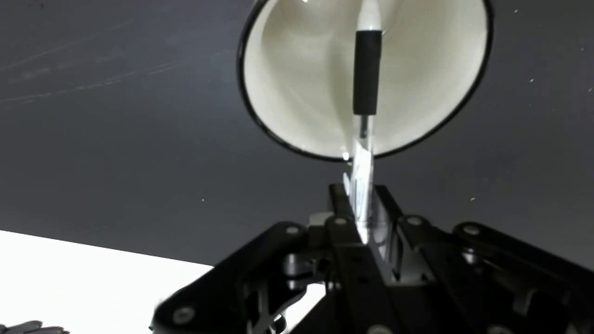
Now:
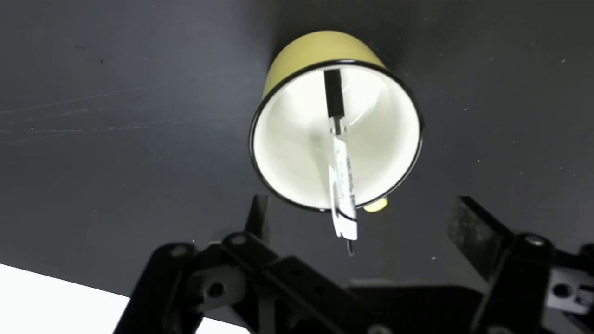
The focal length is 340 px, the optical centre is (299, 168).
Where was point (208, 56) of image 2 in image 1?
out of view
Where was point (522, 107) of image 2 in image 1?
out of view
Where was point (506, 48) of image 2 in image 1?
out of view
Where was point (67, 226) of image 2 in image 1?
[74, 196]
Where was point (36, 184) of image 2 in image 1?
[28, 157]
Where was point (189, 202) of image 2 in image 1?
[191, 162]
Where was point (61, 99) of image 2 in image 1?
[15, 59]
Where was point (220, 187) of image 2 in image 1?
[221, 143]
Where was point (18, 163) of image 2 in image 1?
[0, 136]
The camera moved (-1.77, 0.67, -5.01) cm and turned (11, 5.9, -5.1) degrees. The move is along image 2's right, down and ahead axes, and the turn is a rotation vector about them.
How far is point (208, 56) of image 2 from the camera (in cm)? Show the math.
In image 1: out of view, so can't triangulate
Depth ≈ 24.6 cm
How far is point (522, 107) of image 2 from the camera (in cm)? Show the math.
In image 1: out of view, so can't triangulate
Depth ≈ 27.7 cm
